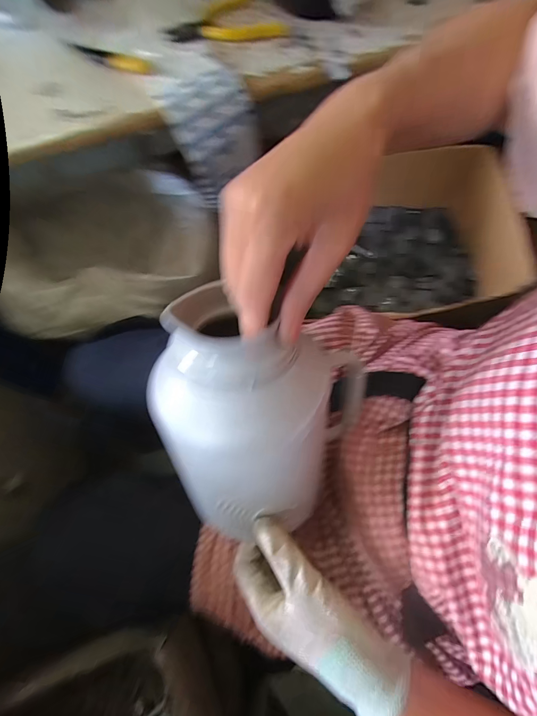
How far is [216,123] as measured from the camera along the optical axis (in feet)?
1.496

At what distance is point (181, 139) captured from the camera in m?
0.450

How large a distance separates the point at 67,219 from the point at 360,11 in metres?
0.603

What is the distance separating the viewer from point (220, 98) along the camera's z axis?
44.5 centimetres

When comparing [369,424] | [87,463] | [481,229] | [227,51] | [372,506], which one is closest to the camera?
[372,506]

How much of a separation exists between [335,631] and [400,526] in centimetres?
9.5

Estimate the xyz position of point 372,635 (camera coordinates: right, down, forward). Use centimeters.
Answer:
(7.8, 20.8, 25.0)

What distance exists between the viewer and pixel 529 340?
0.200 meters

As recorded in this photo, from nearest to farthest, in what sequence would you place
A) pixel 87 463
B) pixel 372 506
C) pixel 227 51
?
pixel 372 506, pixel 227 51, pixel 87 463

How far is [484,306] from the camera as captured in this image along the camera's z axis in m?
0.517

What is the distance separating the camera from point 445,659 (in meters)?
0.334

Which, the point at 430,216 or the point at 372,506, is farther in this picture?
the point at 430,216

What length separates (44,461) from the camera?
1.848 ft

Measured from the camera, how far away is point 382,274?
0.668m

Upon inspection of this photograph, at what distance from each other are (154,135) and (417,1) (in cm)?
49.8

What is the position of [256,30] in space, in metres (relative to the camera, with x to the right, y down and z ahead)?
(-0.018, -0.491, 0.500)

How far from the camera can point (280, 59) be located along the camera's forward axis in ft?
1.560

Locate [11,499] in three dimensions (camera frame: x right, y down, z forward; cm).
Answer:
(-39.3, 21.7, 51.1)

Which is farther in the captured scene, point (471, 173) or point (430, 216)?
point (430, 216)

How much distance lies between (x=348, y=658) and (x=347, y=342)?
293 mm

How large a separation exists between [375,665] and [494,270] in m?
0.688

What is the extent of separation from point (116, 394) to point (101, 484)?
12.91 inches
